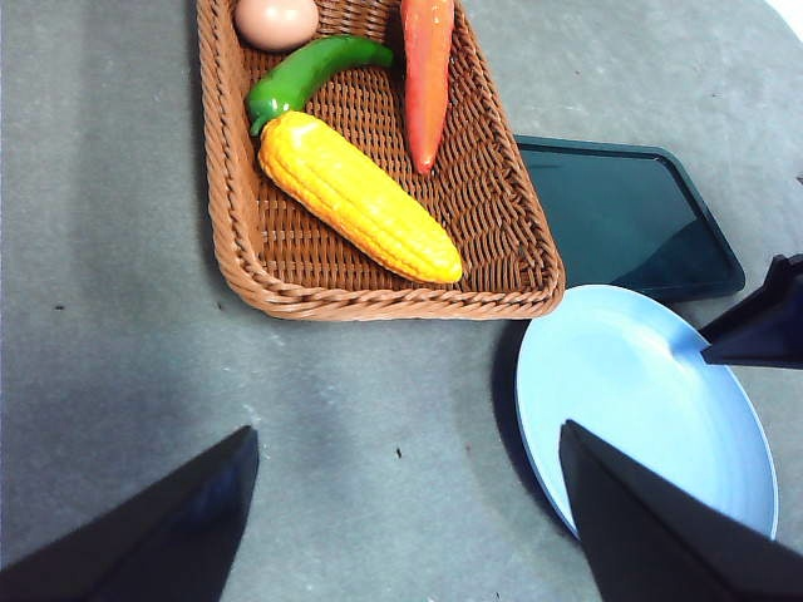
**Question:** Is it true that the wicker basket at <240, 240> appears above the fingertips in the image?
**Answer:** yes

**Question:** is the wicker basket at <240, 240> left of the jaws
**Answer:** yes

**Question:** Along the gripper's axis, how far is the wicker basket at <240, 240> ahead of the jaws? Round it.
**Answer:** roughly 0.15 m

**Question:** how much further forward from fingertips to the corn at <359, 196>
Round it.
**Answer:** roughly 0.21 m

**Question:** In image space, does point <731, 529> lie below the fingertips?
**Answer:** yes

